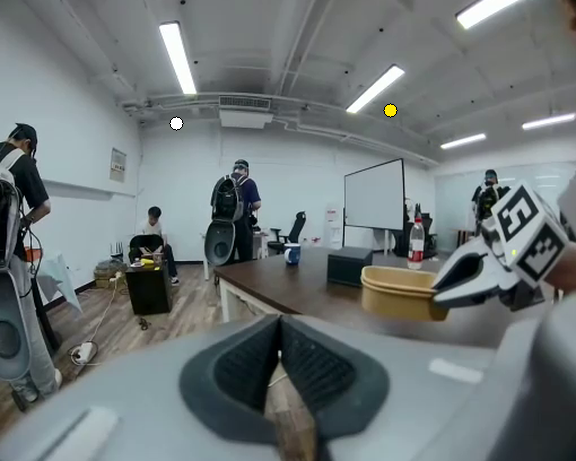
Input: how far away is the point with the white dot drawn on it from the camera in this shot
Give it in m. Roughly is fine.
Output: Around 3.0 metres.
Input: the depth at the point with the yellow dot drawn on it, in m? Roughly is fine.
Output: Around 3.7 metres.
